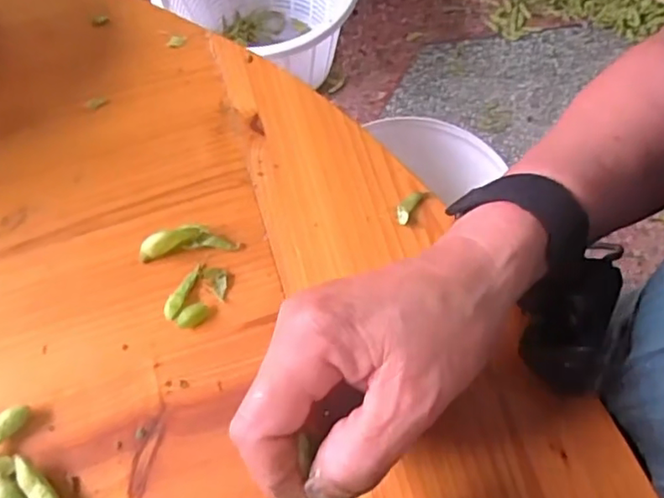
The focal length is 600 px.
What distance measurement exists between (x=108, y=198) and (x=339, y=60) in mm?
1116

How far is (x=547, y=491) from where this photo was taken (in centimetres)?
28.0

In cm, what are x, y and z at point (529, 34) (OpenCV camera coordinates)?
(46.6, -50.8, 141.0)

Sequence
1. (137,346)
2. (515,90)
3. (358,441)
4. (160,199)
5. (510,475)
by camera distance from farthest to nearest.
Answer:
1. (515,90)
2. (160,199)
3. (137,346)
4. (510,475)
5. (358,441)

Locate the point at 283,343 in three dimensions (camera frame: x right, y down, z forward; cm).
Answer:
(-1.8, 3.5, 21.9)

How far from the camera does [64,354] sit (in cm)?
31.3

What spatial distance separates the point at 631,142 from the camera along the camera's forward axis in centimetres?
28.3

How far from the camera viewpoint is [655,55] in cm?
31.2

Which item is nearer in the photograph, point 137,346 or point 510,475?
point 510,475

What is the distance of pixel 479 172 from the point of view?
33.41 inches

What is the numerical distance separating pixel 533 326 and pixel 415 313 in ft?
0.290

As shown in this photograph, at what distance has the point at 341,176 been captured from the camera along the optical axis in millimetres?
352

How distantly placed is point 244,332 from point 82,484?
4.09 inches

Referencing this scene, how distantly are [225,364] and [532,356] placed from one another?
15.1 centimetres

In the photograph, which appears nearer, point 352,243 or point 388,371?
point 388,371

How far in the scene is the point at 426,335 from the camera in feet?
0.709

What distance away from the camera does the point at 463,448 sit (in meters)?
0.288

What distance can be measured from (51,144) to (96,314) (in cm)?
11.8

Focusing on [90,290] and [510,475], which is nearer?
[510,475]

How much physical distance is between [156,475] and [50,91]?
0.251 metres

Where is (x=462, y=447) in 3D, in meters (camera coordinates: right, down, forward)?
(0.063, 0.096, 0.288)

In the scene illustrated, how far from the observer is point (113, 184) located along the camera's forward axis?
13.98 inches

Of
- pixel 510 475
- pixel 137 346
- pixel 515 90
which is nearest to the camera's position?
pixel 510 475
